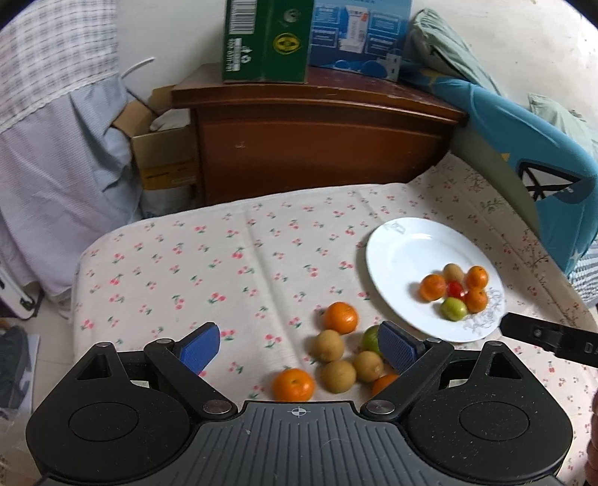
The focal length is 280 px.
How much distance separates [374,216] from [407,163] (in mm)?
157

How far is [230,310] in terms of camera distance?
10.76 inches

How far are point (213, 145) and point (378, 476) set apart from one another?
0.424 m

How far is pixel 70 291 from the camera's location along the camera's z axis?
1.550ft

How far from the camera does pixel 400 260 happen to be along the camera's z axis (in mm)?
342

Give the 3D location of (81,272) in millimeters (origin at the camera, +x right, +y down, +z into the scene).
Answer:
(-279, 18, 276)

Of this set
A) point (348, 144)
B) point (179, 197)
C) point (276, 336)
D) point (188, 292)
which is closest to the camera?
point (276, 336)

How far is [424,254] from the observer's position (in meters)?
0.355

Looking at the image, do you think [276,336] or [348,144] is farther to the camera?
[348,144]

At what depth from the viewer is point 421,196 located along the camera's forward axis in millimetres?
464

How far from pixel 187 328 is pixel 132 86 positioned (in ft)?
2.389

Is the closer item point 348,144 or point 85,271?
point 85,271

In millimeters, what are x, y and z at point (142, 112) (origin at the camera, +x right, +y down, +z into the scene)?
(-403, -372, 559)

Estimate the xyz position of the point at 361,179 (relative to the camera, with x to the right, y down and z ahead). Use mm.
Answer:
(112, -142, 482)

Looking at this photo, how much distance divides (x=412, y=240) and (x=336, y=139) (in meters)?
0.196

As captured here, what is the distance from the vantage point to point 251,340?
9.94 inches

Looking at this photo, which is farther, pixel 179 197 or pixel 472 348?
pixel 179 197

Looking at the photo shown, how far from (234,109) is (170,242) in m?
0.203

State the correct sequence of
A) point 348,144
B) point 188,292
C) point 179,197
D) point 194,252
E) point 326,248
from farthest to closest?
1. point 179,197
2. point 348,144
3. point 326,248
4. point 194,252
5. point 188,292

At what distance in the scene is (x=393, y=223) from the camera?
378mm

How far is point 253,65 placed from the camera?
29.9 centimetres

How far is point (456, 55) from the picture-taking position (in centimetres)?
38.3

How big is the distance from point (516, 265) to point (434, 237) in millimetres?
147
